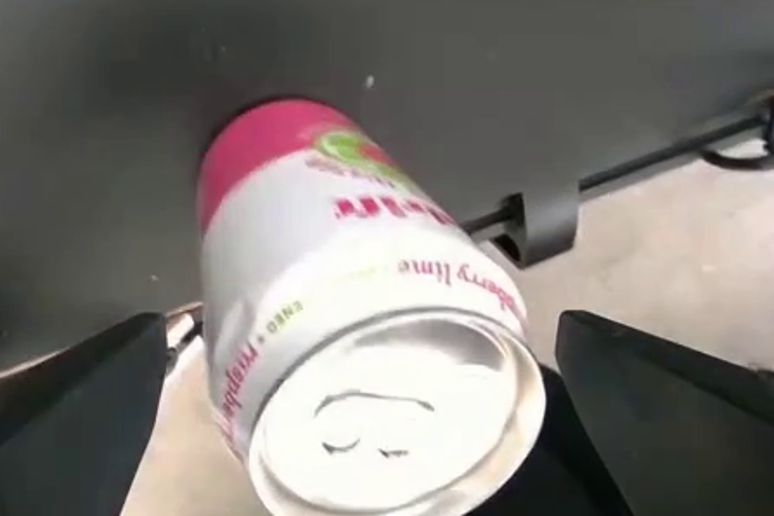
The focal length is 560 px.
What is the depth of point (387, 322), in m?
0.094
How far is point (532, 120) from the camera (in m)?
0.205
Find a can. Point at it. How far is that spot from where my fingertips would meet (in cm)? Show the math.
Where the fingertips would meet: at (361, 336), depth ≈ 11.0 cm
Can: at (376, 387), depth ≈ 10.0 cm
Forward = object depth - fingertip depth = 10.0 - 11.0 = -1.0 cm
Right of the fingertips ≈ 0.2 cm
Down from the fingertips ≈ 0.7 cm
Total distance = √(forward² + right² + down²) = √((-1.0)² + 0.2² + 0.7²) = 1.2 cm
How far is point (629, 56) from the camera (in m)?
0.197
